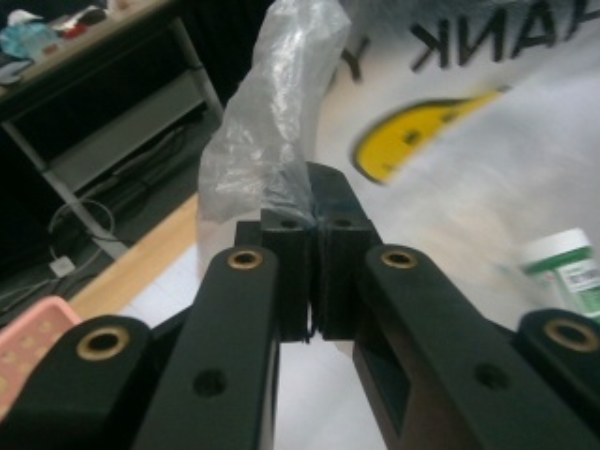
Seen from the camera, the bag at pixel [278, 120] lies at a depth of 12.5 centimetres.
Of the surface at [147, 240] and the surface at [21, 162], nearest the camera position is the surface at [147, 240].
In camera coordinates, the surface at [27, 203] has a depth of 147.1 centimetres.
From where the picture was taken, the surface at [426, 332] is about 6.2 centimetres away.
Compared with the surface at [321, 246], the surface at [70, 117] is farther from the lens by 137.9 centimetres.
